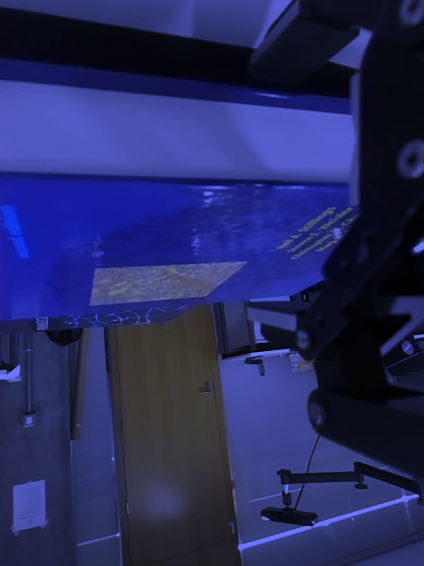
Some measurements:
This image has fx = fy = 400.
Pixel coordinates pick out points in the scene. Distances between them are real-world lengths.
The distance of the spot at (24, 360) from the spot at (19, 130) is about eleven feet.
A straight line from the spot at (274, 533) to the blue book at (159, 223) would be fifteen feet long.
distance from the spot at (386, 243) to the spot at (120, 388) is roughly thirteen feet
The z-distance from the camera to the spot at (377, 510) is fifteen feet.
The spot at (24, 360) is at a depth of ten feet.
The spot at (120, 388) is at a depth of twelve feet.
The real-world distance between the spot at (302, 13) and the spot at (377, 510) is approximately seventeen feet.
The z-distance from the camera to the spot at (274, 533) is thirteen feet.
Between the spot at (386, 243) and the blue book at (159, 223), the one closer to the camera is the spot at (386, 243).
